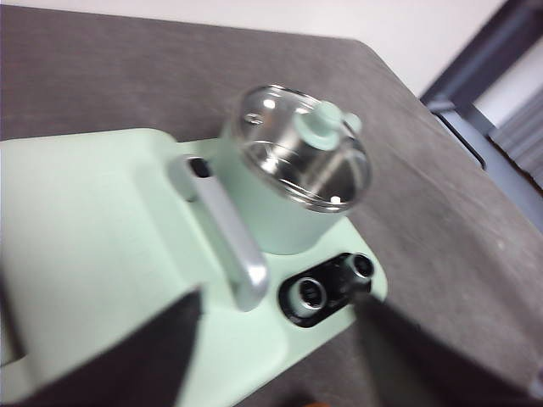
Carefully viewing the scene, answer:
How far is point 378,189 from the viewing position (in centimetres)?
64.7

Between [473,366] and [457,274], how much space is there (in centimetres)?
58.5

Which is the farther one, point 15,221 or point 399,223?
point 399,223

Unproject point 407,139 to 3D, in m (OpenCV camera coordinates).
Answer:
(0.268, -0.133, 0.799)

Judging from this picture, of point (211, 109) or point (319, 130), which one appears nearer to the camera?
point (319, 130)

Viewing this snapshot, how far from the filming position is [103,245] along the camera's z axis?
0.942 feet

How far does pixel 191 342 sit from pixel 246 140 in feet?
0.828

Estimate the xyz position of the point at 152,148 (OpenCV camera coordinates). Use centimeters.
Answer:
(-12.0, -5.3, 36.9)

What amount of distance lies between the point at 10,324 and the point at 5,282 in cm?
2.8

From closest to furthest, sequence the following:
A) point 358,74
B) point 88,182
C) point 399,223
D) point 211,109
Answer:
point 88,182
point 211,109
point 399,223
point 358,74

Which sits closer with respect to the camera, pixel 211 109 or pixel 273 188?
pixel 273 188

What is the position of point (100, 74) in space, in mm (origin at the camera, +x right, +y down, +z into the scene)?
(-234, -172, 512)

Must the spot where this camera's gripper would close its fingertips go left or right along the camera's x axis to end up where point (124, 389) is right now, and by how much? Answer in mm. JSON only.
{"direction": "left", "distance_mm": 30}

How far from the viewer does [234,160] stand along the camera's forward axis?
0.340m

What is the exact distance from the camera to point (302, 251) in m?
0.413

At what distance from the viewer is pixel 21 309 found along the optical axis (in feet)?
0.797

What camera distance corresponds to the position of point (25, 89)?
0.444 meters

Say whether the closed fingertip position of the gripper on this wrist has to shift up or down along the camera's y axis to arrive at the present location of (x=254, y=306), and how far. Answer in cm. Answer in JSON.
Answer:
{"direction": "down", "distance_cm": 5.1}

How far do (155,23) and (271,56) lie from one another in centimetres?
22.0

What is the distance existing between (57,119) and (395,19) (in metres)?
0.896

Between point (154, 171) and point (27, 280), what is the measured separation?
0.451 feet

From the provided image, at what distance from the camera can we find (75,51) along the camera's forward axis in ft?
1.691

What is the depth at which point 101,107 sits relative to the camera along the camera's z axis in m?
0.479

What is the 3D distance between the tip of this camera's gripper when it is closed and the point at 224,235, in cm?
17.9

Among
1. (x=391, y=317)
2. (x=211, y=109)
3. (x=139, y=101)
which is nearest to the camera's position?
(x=391, y=317)

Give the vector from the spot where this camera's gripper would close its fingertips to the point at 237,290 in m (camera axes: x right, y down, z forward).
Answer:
(-0.033, 0.037, 0.175)

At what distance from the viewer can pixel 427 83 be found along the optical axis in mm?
1377
